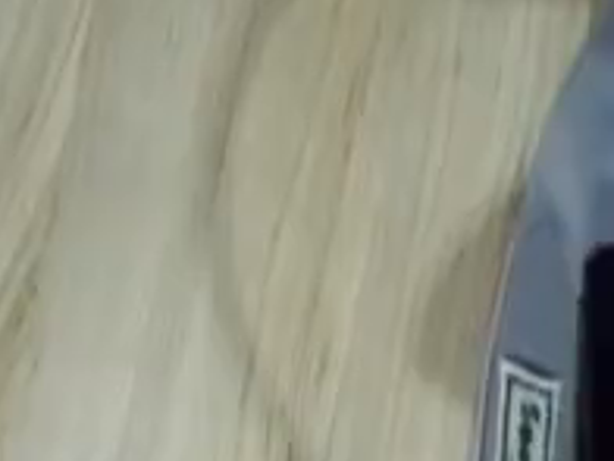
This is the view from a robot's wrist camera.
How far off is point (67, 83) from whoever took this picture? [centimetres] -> roughly 33.5 cm
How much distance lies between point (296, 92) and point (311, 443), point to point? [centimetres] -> roughly 9.5 cm
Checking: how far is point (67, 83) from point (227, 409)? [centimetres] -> roughly 10.0 cm
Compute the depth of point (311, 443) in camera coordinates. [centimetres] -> roughly 32.4 cm
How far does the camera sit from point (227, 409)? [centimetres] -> roughly 33.1 cm
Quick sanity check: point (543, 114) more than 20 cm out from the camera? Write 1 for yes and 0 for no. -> 1
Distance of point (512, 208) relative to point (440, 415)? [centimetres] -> roughly 5.9 cm
